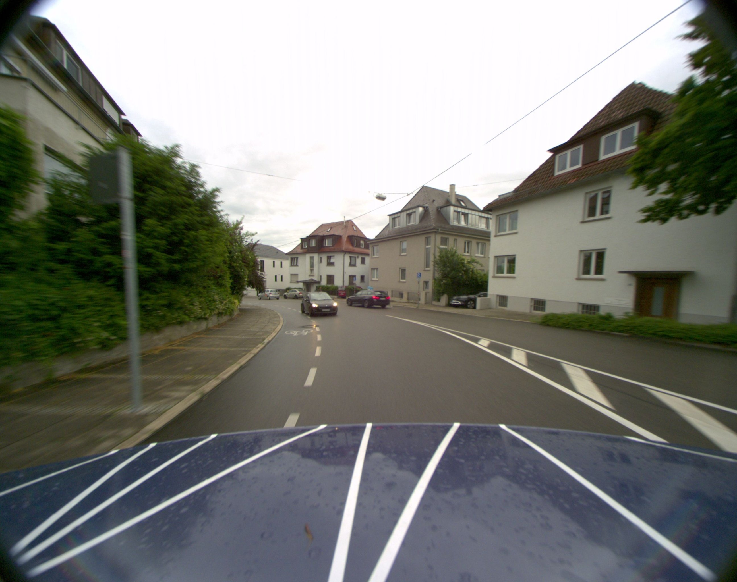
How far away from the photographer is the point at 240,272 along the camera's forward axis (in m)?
15.2

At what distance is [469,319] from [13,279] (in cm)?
1612

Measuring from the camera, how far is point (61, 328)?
4.07 metres

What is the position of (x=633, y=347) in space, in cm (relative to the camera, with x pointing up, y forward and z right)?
(-187, 897, 913)

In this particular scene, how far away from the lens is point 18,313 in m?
3.62

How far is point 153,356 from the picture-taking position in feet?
20.0

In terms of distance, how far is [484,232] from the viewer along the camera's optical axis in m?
28.9

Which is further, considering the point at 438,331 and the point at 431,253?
the point at 431,253

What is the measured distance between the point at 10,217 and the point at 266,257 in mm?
50134

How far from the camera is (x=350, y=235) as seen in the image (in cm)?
4259

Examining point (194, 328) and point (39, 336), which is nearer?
point (39, 336)

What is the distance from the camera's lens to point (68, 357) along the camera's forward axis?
13.9 ft

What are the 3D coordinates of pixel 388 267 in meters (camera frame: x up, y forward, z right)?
(3.19, 31.80, 2.29)

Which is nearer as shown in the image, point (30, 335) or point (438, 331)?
point (30, 335)

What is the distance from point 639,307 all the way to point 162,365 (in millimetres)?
17710

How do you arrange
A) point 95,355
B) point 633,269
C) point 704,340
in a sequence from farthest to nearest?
point 633,269 > point 704,340 > point 95,355

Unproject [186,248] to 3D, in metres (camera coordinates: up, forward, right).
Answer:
(1.05, 6.00, -4.25)

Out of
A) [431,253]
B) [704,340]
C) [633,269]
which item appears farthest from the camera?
[431,253]

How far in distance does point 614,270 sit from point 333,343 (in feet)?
45.5

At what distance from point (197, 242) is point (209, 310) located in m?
4.46

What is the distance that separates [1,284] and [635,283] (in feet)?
63.4

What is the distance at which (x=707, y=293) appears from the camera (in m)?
9.83

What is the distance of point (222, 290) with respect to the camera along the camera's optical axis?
11375mm
